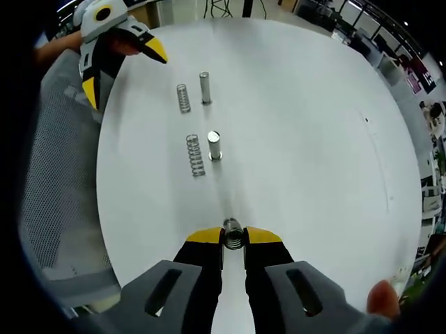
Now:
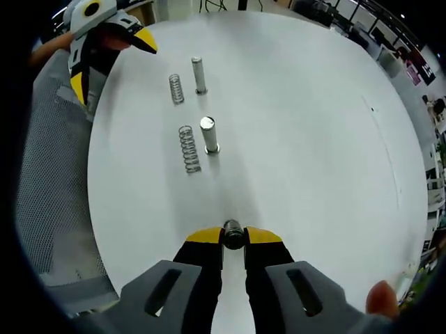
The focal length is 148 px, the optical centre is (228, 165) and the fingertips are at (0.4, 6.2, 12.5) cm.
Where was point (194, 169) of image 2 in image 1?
[199, 173]
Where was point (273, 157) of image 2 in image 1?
[269, 164]
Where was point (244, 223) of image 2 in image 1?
[241, 223]
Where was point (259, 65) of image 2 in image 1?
[261, 75]
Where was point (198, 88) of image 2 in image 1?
[203, 98]
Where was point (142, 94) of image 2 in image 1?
[150, 100]
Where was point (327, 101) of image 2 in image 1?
[322, 112]
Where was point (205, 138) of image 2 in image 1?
[211, 148]
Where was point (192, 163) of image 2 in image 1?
[198, 168]
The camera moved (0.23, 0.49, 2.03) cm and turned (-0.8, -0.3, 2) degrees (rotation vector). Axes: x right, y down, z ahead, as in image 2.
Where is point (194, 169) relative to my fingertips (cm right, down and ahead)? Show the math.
In image 1: (199, 173)
Lens distortion: small
With the camera's turn undone = (199, 173) rotated by (0.8, 0.3, -2) degrees = (200, 172)
Parallax in x = 200 - 194 = 6 px, too small to triangulate
Depth ≈ 15.7 cm
Right of the camera = (x - centre x) · depth / focal length = (194 - 228) · 15.7 / 148 = -3.6 cm
Down from the camera = (y - centre y) · depth / focal length = (169 - 165) · 15.7 / 148 = 0.4 cm
Offset = (right, down, depth) - fingertips = (-3.6, 0.4, 15.7) - (0.4, 6.2, 12.5) = (-4.0, -5.8, 3.2) cm
Between the fingers? no
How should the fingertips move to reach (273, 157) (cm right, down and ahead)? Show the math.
In image 1: (269, 164)
Lens distortion: small
With the camera's turn undone = (269, 164) rotated by (0.8, 0.3, -2) degrees = (270, 160)
Parallax in x = 270 - 273 = -3 px, too small to triangulate
Depth ≈ 16.5 cm
Right of the camera ≈ 5.2 cm
Down from the camera ≈ -0.9 cm
Offset = (right, down, depth) - fingertips = (5.2, -0.9, 16.5) - (0.4, 6.2, 12.5) = (4.8, -7.1, 4.0) cm
Between the fingers? no
